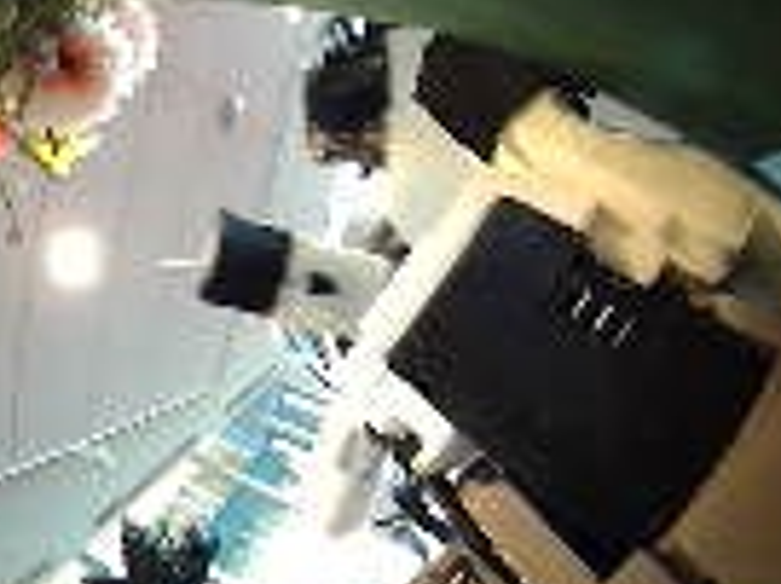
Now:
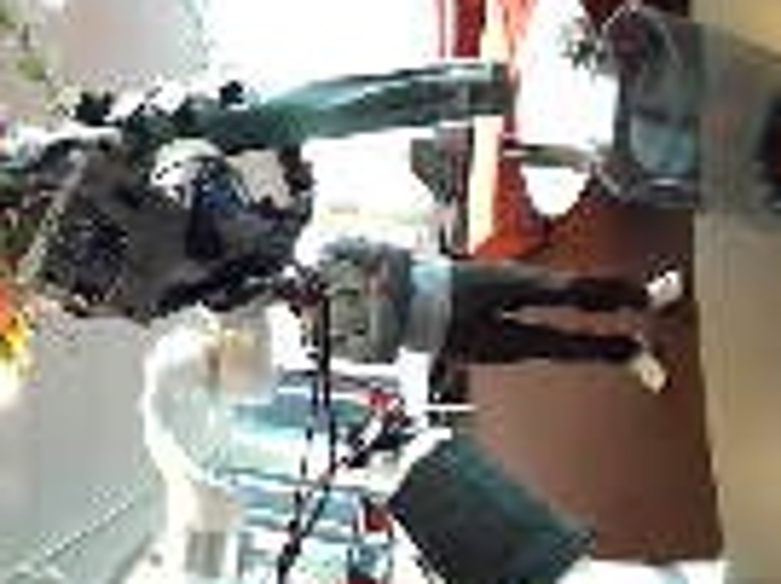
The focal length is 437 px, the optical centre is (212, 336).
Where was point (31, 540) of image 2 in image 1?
[86, 418]
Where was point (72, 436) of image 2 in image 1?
[141, 324]
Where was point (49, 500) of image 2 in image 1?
[109, 382]
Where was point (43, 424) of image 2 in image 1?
[115, 308]
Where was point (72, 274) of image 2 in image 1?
moved
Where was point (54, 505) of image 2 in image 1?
[114, 389]
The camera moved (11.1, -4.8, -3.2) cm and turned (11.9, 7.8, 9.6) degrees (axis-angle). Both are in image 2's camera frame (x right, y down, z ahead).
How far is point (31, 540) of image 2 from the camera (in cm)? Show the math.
Match in image 1: (86, 418)
Lens distortion: too large to triangulate
Depth ≈ 237.5 cm
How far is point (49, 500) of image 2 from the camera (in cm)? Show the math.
Match in image 1: (109, 382)
Lens distortion: too large to triangulate
Depth ≈ 253.2 cm
